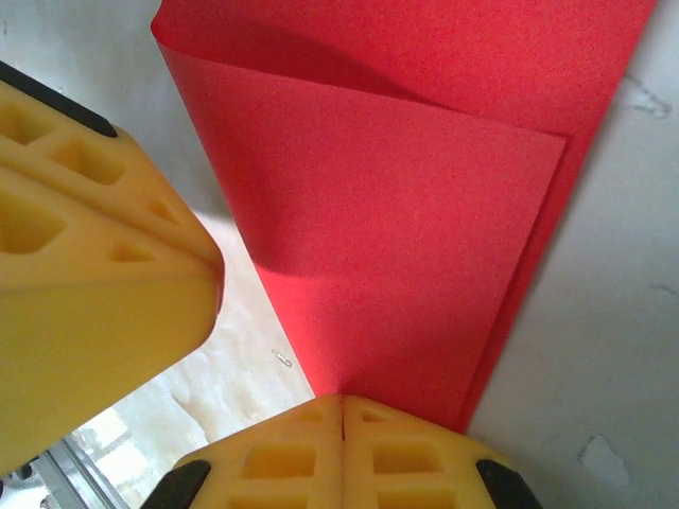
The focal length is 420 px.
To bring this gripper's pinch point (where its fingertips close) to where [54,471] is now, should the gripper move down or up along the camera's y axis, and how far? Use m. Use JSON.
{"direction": "down", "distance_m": 0.099}

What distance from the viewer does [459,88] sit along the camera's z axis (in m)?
0.063

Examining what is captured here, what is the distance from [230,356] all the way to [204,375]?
0.017m

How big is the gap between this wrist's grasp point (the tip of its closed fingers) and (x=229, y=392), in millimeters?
44

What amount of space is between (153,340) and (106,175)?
0.110 ft

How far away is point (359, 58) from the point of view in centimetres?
7.2

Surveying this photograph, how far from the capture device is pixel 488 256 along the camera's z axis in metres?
0.066

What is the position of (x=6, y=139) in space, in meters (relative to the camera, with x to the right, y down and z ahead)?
(-0.050, -0.018, 0.063)

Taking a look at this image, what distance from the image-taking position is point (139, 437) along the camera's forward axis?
0.551 ft

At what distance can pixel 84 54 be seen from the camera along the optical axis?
0.140 metres

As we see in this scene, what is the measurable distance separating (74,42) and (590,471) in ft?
0.613

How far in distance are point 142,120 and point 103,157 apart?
0.058 m

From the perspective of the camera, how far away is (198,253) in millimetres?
68

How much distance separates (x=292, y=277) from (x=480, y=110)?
5.1 cm

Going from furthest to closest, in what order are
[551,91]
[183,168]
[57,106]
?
[183,168], [57,106], [551,91]

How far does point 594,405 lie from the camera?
6.2cm

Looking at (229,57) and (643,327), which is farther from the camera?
(229,57)

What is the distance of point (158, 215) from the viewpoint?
0.072m

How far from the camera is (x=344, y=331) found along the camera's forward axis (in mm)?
86

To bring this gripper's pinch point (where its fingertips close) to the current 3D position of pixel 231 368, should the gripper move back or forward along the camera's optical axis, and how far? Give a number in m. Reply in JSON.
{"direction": "forward", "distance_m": 0.026}

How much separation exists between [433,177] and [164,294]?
0.045 metres

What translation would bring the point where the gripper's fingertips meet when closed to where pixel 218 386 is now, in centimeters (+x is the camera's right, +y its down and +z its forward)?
(-3.7, 0.3, 3.2)

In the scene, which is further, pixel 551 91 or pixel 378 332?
pixel 378 332

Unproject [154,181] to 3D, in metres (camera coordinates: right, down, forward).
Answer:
(-0.034, -0.014, 0.076)

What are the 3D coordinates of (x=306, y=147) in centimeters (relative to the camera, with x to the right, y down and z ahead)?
(-0.7, -2.2, 8.2)

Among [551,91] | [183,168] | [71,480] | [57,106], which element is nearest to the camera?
[551,91]

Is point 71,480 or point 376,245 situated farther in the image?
point 71,480
